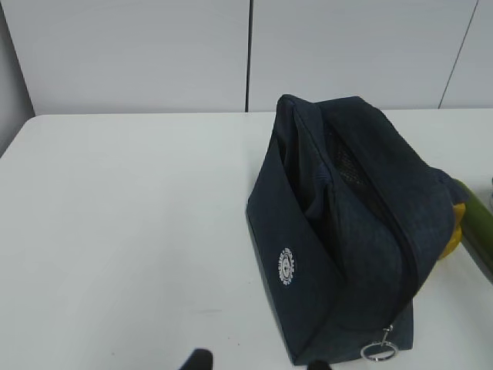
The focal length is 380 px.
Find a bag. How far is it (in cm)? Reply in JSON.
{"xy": [324, 264], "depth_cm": 27.6}
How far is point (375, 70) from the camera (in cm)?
58.8
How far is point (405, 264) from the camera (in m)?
0.25
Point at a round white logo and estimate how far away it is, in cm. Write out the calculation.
Pixel: (286, 260)
Edges: (286, 248), (286, 284)
Span in pixels = 284 - 248 = 36 px
Real span ≈ 3.1 cm
Distance = focal length · real span / span in pixels = 380 · 3.1 / 36 = 32.7 cm
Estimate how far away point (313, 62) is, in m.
0.57
